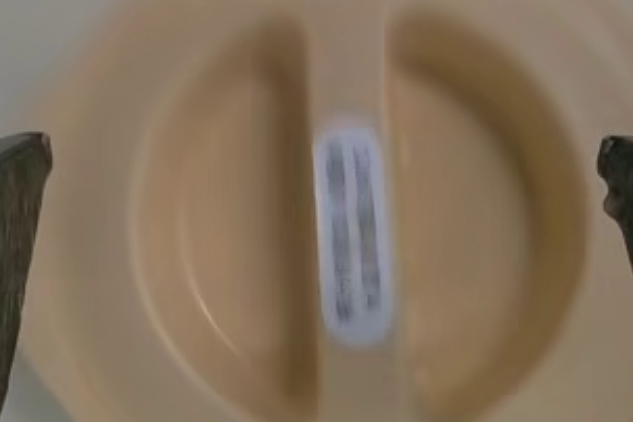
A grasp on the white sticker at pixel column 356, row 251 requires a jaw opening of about 1.2 cm.
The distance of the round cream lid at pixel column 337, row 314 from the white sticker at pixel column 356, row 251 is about 1.1 cm.
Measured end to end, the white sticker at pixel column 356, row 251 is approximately 4.0 cm.
